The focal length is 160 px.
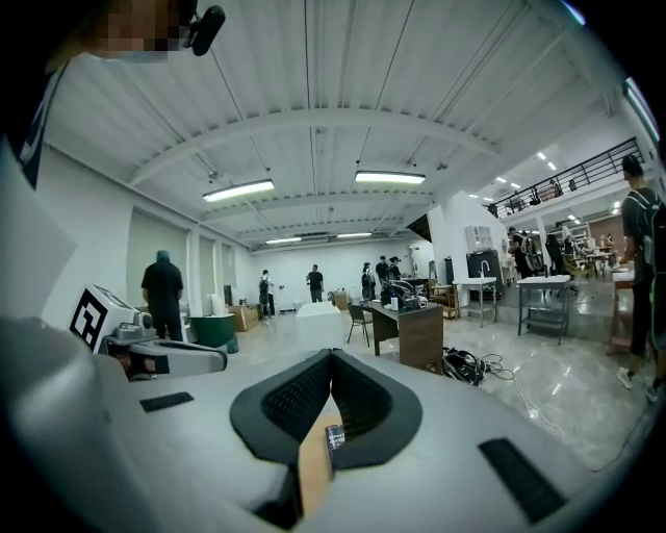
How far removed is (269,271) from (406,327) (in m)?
4.440

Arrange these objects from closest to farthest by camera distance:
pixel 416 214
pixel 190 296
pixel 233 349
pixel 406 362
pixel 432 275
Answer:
pixel 406 362 < pixel 233 349 < pixel 190 296 < pixel 416 214 < pixel 432 275

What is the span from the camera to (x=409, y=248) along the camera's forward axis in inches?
198.23

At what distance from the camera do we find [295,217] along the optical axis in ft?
12.795

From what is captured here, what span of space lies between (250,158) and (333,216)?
105.60 inches

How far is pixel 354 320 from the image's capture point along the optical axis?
8.055ft

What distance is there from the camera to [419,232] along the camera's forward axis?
4.767 meters

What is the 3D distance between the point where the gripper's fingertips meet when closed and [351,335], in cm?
295.7

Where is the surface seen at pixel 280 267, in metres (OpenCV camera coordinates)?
(-1.645, -0.129, 4.771)

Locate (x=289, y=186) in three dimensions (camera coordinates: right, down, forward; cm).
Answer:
(-79.3, -155.5, 262.9)

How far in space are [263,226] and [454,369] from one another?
489.6cm

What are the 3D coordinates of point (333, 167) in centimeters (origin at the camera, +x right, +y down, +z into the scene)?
(1.0, -165.6, 222.1)

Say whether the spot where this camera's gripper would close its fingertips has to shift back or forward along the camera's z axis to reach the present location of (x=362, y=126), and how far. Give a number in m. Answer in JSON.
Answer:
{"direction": "forward", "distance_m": 1.356}

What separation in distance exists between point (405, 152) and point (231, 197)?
3.143 m

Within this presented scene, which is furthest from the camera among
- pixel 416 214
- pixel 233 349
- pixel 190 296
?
pixel 416 214

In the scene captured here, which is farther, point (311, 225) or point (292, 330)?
point (311, 225)

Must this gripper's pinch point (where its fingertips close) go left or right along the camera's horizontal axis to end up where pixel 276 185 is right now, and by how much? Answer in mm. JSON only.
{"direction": "left", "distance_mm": 1004}

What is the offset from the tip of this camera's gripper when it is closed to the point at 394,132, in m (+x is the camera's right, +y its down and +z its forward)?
(0.811, -1.850, 1.452)

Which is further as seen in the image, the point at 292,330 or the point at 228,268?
the point at 228,268

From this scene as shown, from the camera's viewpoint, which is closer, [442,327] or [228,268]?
[442,327]

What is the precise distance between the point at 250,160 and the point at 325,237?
315.0cm

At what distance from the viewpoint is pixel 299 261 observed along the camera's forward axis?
189.05 inches

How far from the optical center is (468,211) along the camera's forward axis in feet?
10.881

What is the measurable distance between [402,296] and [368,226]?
11.616 feet

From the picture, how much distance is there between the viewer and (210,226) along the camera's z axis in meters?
3.149

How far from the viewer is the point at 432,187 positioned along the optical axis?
2945mm

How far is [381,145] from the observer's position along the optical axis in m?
1.788
